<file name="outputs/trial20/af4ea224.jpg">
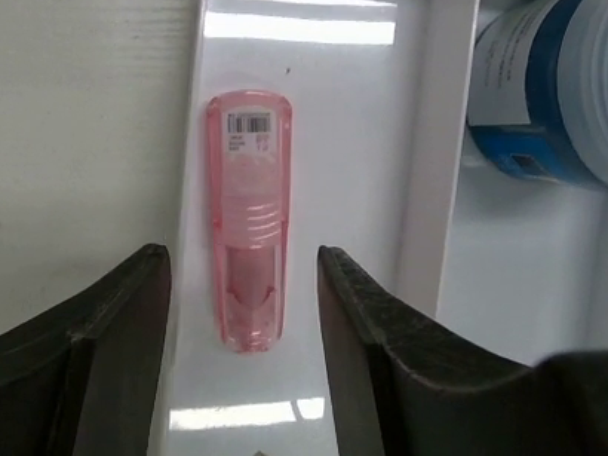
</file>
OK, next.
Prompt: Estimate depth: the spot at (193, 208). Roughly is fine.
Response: The spot at (193, 208) sits about 19 cm away.

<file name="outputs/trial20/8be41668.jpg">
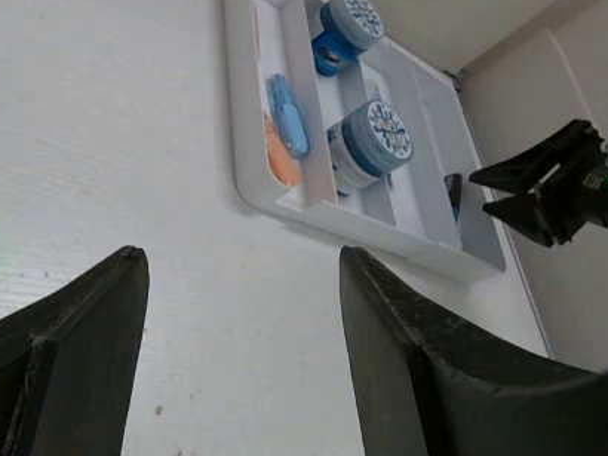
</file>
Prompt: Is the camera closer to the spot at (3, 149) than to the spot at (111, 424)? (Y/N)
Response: N.

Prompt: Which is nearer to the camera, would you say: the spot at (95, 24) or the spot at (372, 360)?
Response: Closer: the spot at (372, 360)

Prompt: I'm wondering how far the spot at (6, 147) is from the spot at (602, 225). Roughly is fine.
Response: approx 49 cm

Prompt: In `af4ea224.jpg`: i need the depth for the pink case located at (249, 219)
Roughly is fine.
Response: It's about 18 cm away.

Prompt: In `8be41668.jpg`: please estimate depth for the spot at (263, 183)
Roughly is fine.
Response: Somewhere near 44 cm.

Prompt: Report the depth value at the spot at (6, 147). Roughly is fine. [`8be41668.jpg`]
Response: Its depth is about 32 cm.

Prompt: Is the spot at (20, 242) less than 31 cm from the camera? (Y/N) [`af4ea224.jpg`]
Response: Y.

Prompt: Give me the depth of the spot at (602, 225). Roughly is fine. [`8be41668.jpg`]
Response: Depth: 54 cm.

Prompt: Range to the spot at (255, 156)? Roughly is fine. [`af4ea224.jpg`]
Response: 18 cm.

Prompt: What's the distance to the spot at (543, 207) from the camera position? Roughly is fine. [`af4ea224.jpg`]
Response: It's roughly 22 cm from the lens.

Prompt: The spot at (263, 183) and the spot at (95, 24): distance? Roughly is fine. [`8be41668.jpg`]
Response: Straight line: 17 cm.

